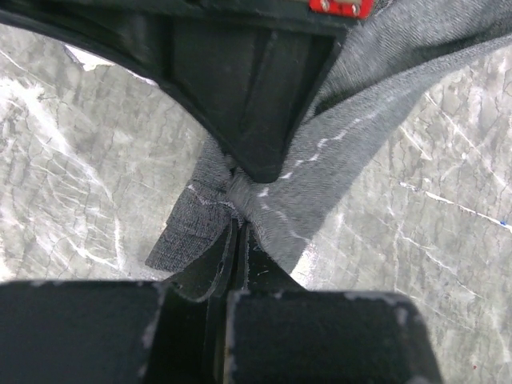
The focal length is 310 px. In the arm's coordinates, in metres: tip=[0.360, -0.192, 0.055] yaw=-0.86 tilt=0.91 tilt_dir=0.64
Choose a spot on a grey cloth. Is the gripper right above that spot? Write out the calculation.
Grey cloth: at (413, 42)
Where the gripper would land: (239, 224)
Gap right in the image ≈ 0.100 m
Gap up in the image ≈ 0.110 m
Image right, in the arm's axes = (cos(yaw), sin(yaw)) = (cos(-0.86), sin(-0.86)) = (0.652, -0.758)
Image up, in the arm's axes = (-sin(yaw), cos(yaw)) = (0.758, 0.652)
Move = gap right × image right + gap up × image up = 0.100 × (0.652, -0.758) + 0.110 × (0.758, 0.652) = (0.149, -0.004) m
Target = tip + move = (0.360, -0.192) + (0.149, -0.004) = (0.509, -0.196) m
Distance to move = √(0.149² + (-0.004)²) = 0.149 m
Lined up (within 0.02 m)? 0.149 ≥ 0.02, so no
